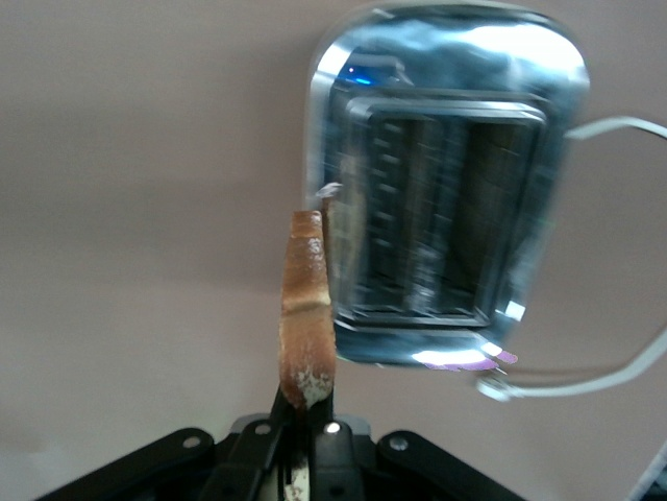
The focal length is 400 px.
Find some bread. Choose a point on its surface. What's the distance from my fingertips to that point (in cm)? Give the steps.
Where the fingertips would meet: at (309, 399), depth ≈ 16.4 cm
Bread: at (306, 355), depth ≈ 12.8 cm
Forward = object depth - fingertip depth = 12.8 - 16.4 = -3.6 cm
Right of the fingertips ≈ 0.1 cm
Down from the fingertips ≈ -2.7 cm
Distance = √(forward² + right² + down²) = √((-3.6)² + 0.1² + (-2.7)²) = 4.5 cm
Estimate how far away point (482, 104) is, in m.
0.22
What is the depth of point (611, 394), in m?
0.57
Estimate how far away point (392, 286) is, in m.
0.30
